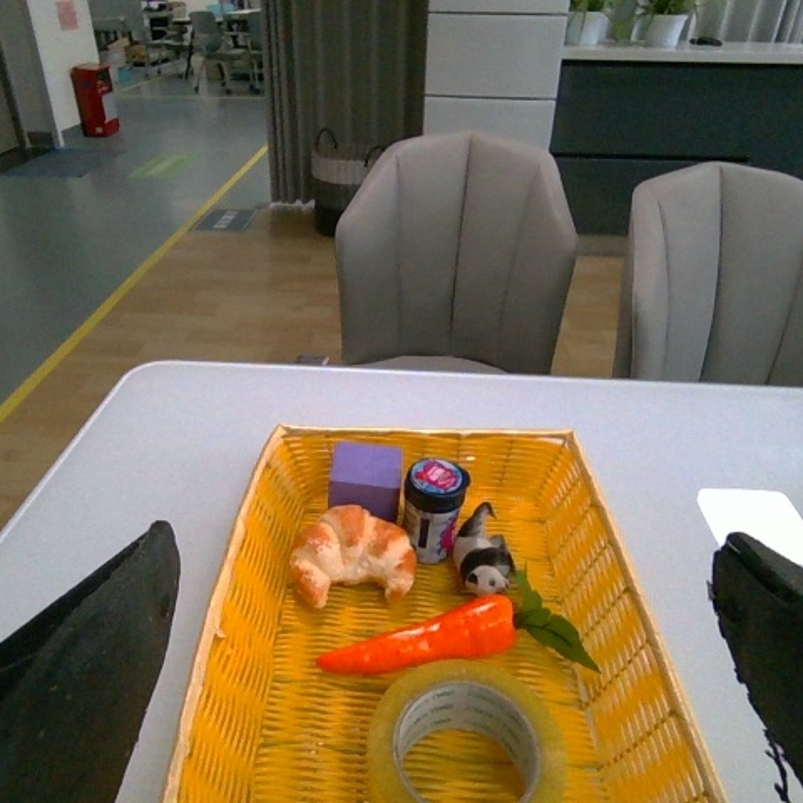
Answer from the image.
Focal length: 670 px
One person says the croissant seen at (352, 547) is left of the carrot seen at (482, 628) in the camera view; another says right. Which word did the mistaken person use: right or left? Right
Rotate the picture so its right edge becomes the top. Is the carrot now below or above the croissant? Above
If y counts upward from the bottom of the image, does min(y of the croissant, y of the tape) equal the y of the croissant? No
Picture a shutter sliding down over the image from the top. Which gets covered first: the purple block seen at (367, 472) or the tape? The purple block
